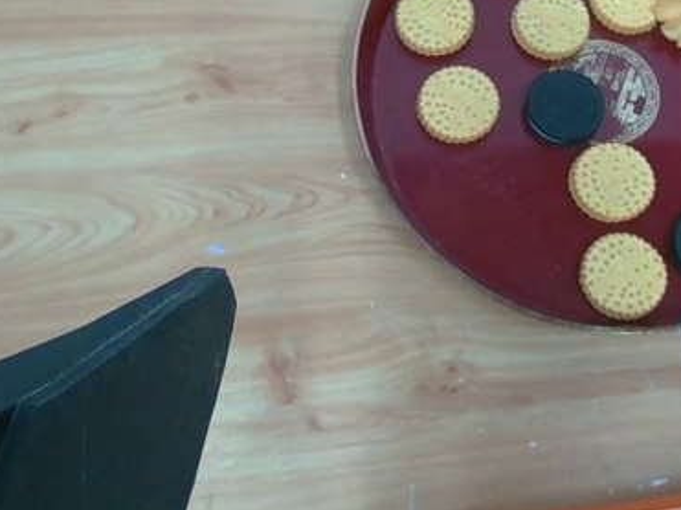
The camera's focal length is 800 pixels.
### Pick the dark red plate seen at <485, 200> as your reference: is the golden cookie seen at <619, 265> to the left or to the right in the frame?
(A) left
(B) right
B

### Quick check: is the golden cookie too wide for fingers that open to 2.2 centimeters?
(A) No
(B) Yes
B

